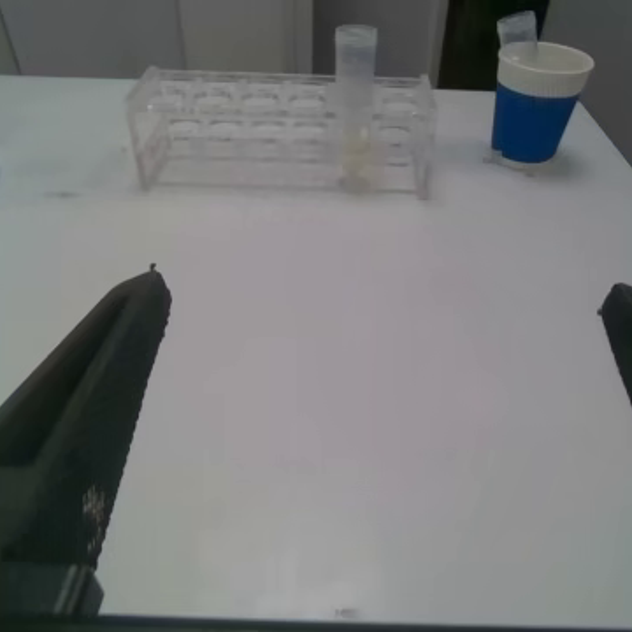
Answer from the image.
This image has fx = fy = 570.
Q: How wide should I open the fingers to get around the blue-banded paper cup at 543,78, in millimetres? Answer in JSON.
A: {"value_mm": 64}
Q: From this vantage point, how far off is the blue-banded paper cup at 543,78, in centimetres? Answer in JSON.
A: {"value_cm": 45.3}
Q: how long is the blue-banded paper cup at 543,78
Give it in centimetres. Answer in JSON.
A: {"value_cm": 10.5}
